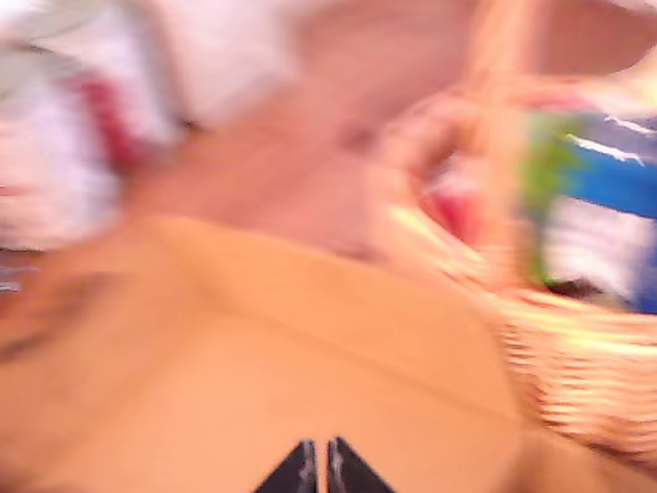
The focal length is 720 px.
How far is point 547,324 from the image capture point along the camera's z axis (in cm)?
34.8

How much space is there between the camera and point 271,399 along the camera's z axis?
1.516 ft

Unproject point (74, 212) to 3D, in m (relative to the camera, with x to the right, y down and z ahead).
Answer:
(-0.223, -0.029, 0.629)

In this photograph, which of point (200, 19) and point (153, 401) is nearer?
point (153, 401)

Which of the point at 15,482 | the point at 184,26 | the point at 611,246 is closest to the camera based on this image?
the point at 611,246

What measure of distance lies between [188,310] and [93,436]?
0.388ft

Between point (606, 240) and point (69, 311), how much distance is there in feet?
1.187

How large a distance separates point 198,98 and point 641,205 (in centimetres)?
48.0

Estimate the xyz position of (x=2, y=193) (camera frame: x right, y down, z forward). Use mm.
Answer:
(-268, -43, 590)

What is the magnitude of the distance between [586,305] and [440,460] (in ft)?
0.397

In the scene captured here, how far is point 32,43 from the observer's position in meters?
0.602

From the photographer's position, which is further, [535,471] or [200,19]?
[200,19]

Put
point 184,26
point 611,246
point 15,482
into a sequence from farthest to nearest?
point 184,26 > point 15,482 > point 611,246

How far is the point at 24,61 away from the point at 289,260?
0.314 meters

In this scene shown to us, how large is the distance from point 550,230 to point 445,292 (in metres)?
0.062

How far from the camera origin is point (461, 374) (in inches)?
16.02

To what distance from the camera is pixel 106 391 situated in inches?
19.11

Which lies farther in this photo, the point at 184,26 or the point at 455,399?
the point at 184,26

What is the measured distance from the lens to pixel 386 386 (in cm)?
44.8

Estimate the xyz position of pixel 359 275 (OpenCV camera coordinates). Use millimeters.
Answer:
(18, 16, 411)

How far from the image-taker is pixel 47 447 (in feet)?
1.477

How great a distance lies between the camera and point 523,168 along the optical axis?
35.7 centimetres

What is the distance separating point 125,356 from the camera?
508 millimetres
